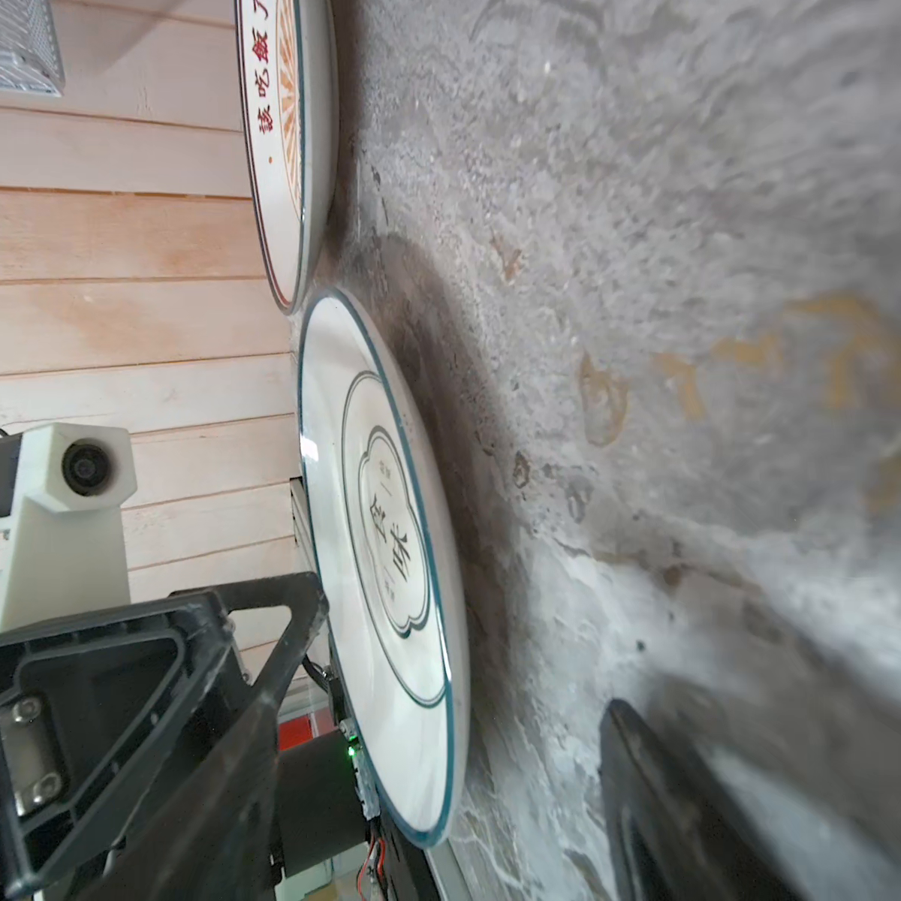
From the end effector fingertips to the cream plate located at 383,539 it is 4.9 inches.
